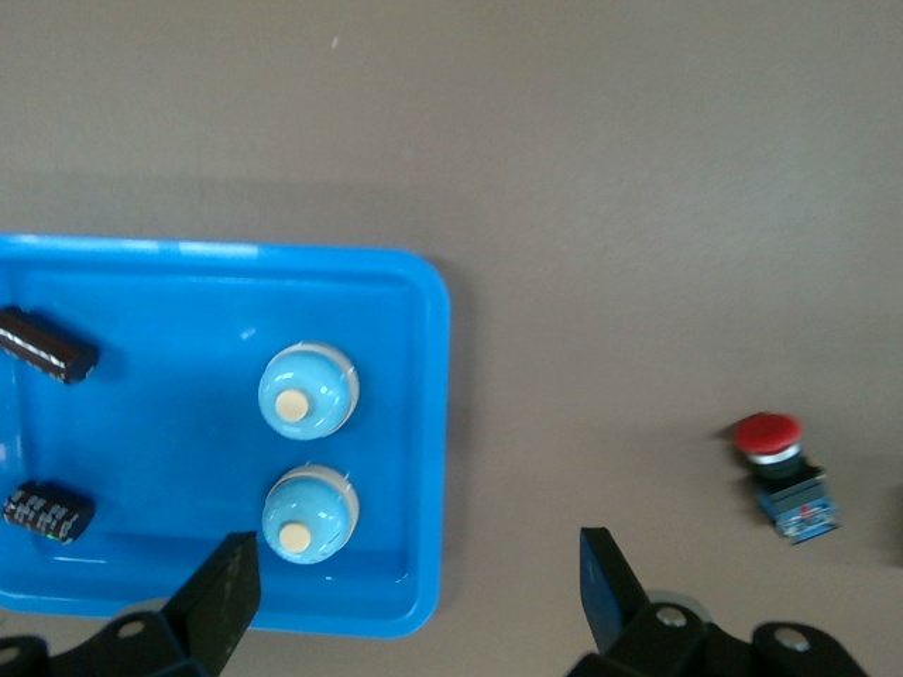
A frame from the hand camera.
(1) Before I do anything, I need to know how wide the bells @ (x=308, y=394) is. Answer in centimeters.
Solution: 6.2
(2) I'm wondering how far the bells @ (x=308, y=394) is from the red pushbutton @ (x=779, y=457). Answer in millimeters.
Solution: 293
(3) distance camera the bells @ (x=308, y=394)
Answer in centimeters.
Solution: 33.6
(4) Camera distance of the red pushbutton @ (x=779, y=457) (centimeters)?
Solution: 33.4
